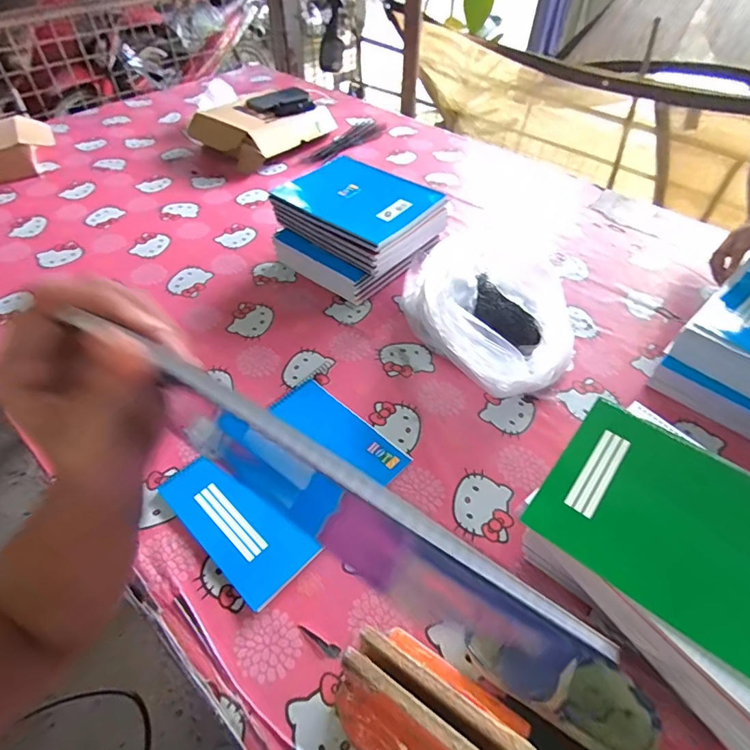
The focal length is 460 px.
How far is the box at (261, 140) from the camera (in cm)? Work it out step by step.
Endpoints: (203, 145), (327, 107)
True span ≈ 33.6 cm
Span in the image = √((327 - 203)² + (145 - 107)²) = 130 px
Depth = focal length · true span / span in the image = 460 · 33.6 / 130 = 118.9 cm
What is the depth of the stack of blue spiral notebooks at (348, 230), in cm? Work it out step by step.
Endpoints: (272, 190), (426, 249)
True span ≈ 31.0 cm
Span in the image = √((426 - 272)² + (249 - 190)²) = 165 px
Depth = focal length · true span / span in the image = 460 · 31.0 / 165 = 86.4 cm
